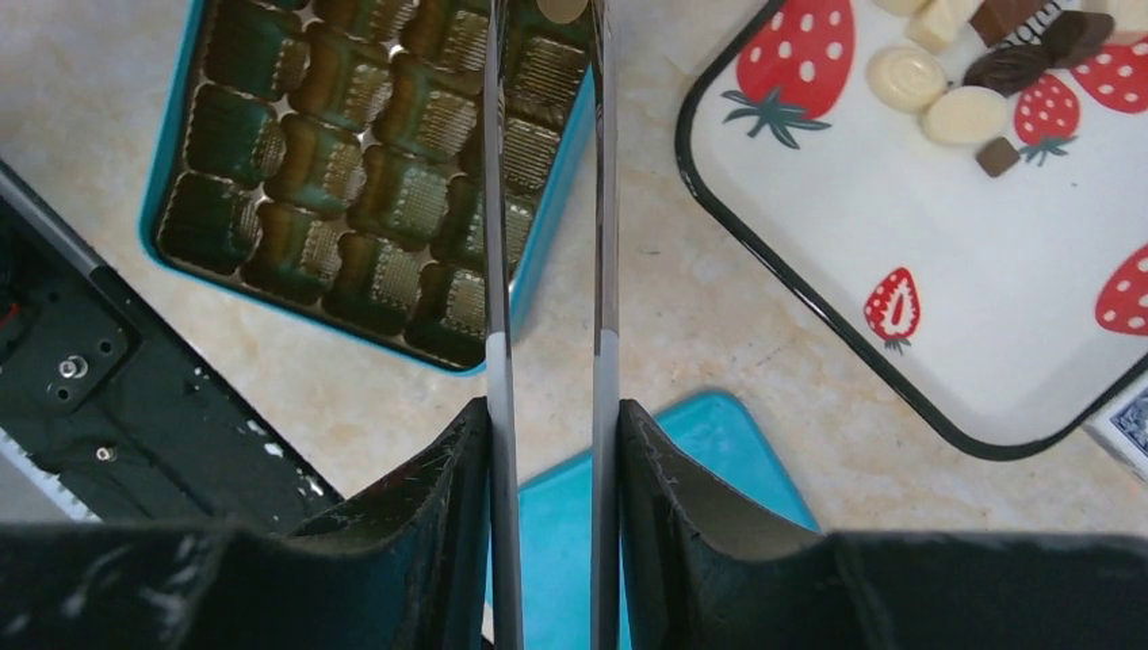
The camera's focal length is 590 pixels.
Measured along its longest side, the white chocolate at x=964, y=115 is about 39 mm.
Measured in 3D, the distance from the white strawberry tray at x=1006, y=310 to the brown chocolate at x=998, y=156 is 81 mm.
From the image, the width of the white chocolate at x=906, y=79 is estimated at 37 mm.
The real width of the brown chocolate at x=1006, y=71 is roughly 22 mm.
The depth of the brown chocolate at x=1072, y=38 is 275 mm.
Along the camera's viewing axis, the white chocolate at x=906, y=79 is 286 mm out.
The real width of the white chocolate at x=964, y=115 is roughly 27 mm.
